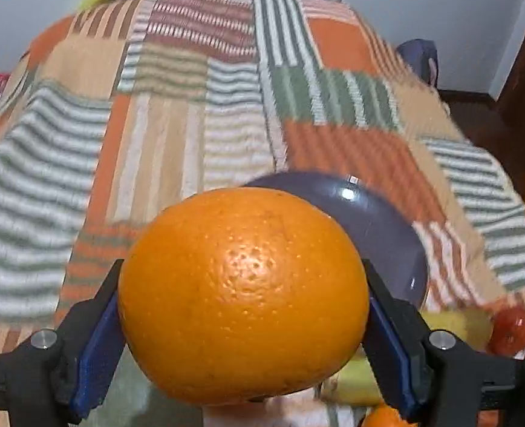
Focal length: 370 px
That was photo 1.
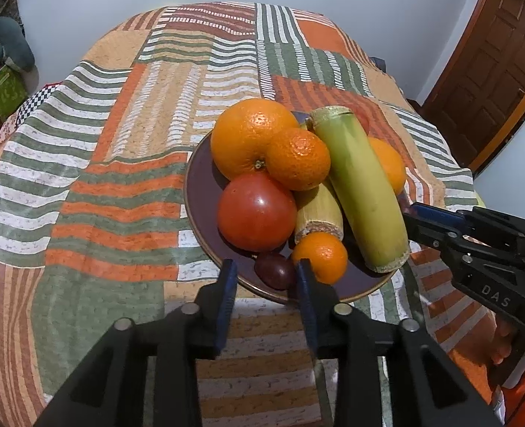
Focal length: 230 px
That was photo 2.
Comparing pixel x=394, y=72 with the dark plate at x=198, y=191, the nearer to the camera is the dark plate at x=198, y=191.
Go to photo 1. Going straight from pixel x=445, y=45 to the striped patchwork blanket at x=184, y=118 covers 178.7 centimeters.
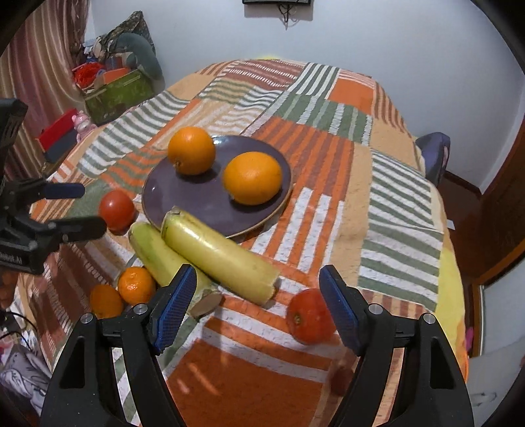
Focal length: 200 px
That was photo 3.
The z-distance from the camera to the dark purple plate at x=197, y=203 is 24.1 centimeters.
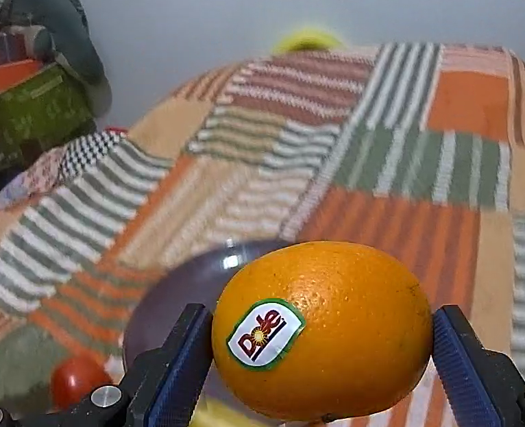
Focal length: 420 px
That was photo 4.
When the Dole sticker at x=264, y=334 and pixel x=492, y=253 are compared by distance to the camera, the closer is the Dole sticker at x=264, y=334.
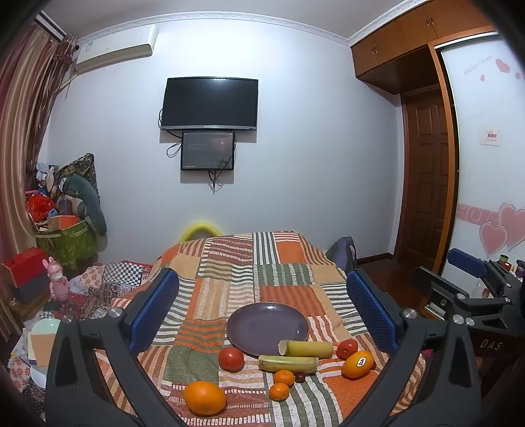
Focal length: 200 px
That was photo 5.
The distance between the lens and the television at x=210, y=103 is 132.7 centimeters.
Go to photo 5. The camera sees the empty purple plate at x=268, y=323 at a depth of 45.0 centimeters.
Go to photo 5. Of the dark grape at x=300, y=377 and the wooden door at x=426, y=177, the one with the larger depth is the wooden door.
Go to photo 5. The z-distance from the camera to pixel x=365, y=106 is 171.8 centimeters.
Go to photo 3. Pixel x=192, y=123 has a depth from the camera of 36.5 centimeters.
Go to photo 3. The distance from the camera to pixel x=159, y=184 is 25.2 centimeters.
